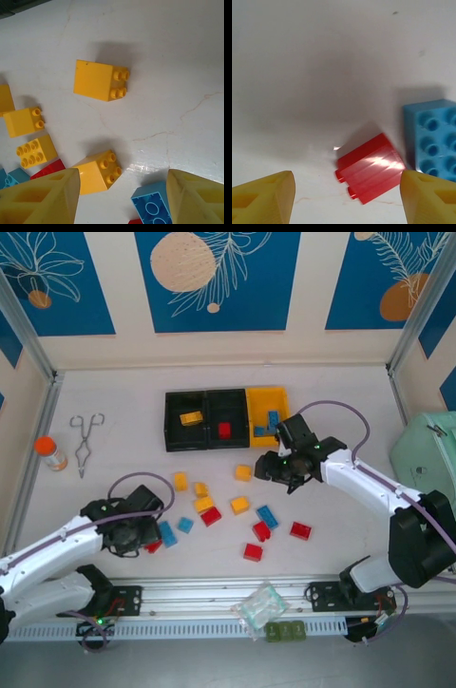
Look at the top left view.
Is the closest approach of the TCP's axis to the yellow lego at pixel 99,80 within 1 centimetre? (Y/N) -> N
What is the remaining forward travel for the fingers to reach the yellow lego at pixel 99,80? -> Close to 0.087 metres.
